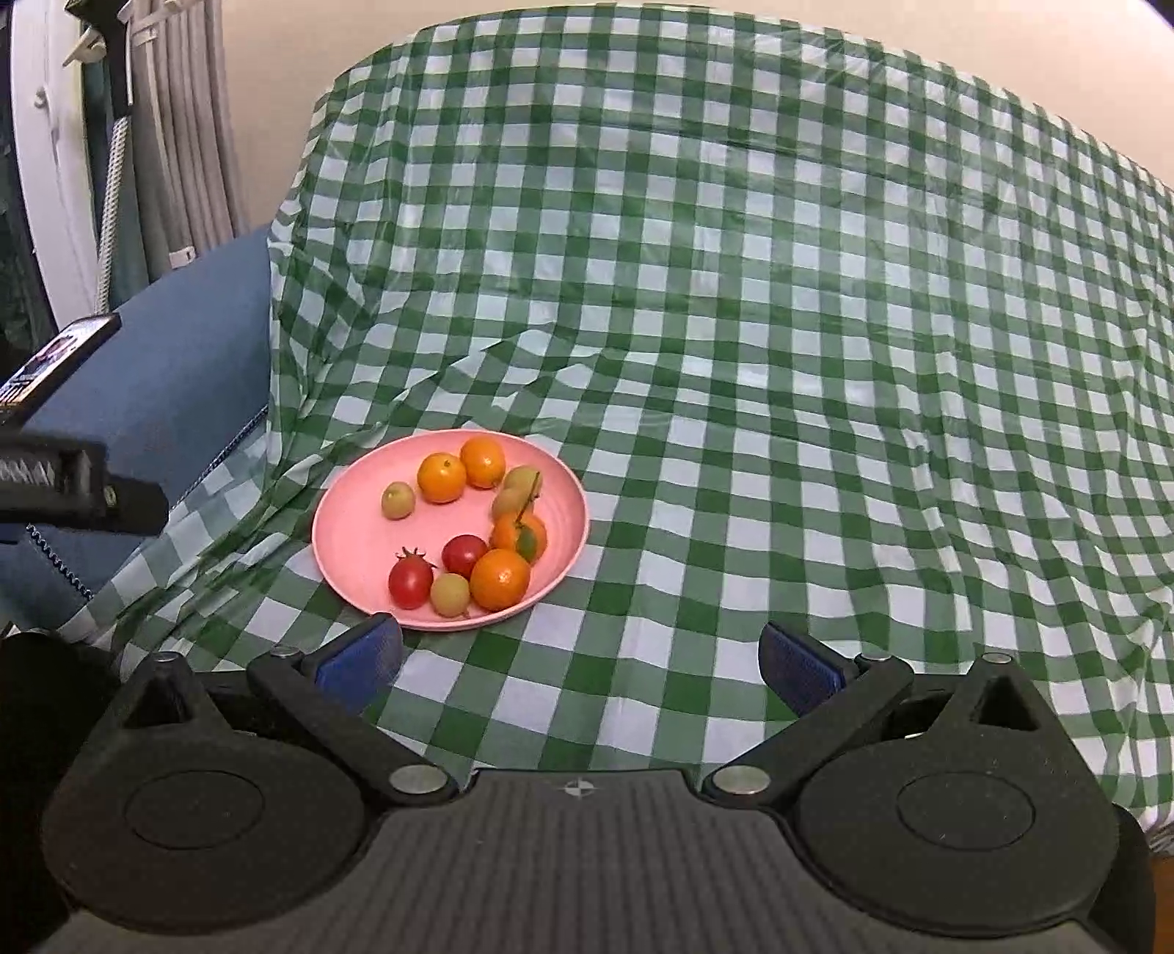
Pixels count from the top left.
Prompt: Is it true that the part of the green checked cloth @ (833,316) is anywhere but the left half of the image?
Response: yes

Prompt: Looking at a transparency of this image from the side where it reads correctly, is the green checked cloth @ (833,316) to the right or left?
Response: right

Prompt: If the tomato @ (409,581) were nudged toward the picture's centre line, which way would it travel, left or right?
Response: right

